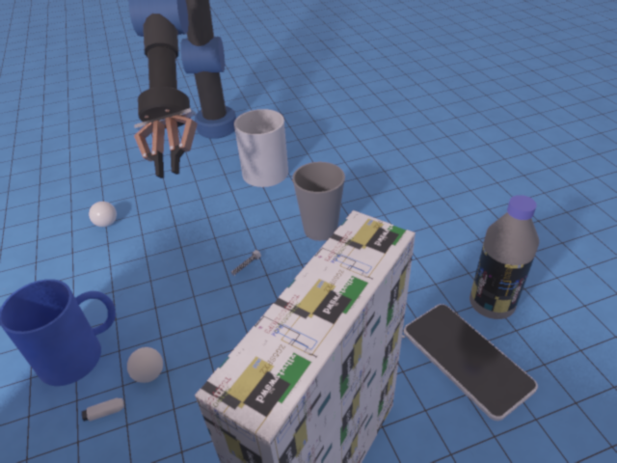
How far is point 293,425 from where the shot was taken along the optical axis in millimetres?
320

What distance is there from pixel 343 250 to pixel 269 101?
2.731 ft

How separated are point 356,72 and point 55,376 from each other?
948 millimetres

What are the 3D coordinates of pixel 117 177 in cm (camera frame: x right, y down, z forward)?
(-36.5, -10.2, 97.5)

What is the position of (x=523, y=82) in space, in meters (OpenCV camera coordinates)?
(0.496, -0.345, 1.181)

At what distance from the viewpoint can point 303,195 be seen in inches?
29.73

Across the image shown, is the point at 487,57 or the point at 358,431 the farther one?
the point at 487,57

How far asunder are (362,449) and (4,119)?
1.09m

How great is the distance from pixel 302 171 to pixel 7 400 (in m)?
0.50

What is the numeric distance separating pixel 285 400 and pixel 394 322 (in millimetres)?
180

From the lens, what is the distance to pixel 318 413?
1.172 feet

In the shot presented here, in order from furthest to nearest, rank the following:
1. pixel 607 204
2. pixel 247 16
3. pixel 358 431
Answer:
pixel 247 16, pixel 607 204, pixel 358 431

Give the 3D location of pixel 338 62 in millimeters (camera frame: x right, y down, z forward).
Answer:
(78, -432, 1305)

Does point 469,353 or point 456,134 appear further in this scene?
point 456,134

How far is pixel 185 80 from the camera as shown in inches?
49.88

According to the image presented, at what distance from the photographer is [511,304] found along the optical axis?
0.67 meters

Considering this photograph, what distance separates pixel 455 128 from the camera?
3.441 ft

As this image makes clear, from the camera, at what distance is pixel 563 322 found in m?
0.68

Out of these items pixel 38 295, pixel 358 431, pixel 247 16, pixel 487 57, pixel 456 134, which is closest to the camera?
pixel 358 431

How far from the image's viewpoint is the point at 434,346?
2.151 feet

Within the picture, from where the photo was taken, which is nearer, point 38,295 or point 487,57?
point 38,295

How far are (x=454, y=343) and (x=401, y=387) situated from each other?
0.306 ft

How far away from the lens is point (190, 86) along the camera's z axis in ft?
4.08
